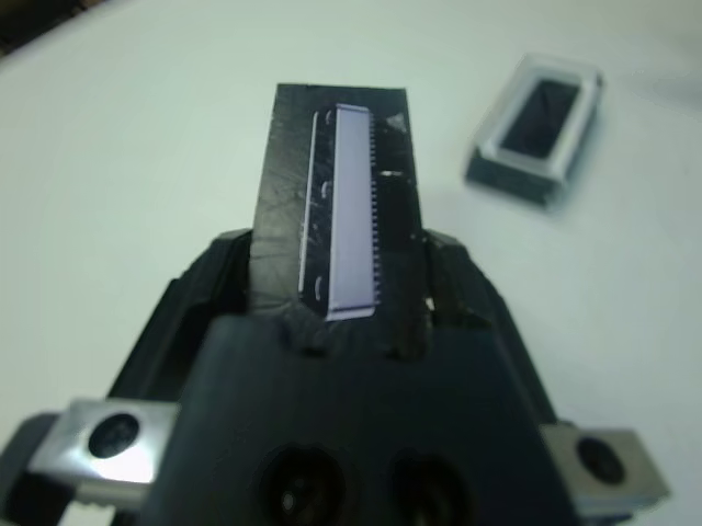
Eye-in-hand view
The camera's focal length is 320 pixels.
**Question:** Depth of point (150, 239) from the viewer, in inches?
**Answer:** roughly 8.6 inches

**Question:** How far does the camera sit from point (661, 205), in inches?
**Answer:** roughly 7.1 inches

**Question:** I need the actual distance from point (661, 205) to point (661, 242), not the on-screen one. In inches, please.
**Answer:** roughly 1.1 inches

**Question:** camera to point (304, 106) distance pls
In inches, please.
**Answer:** roughly 4.8 inches

**Question:** Is point (578, 110) nearer the camera than point (83, 389) is? (yes/no)
**Answer:** no

**Question:** What's the z-distance of point (661, 242) from the camera, in inches?
**Answer:** roughly 6.7 inches

**Question:** How far would I have to move to get from point (150, 239) to point (578, 110) in a straight line, in inches?
**Answer:** roughly 11.3 inches

**Question:** Estimate, in the real 3D scene, the distance from point (46, 183) to point (304, 106). In inches, please.
**Answer:** roughly 10.5 inches

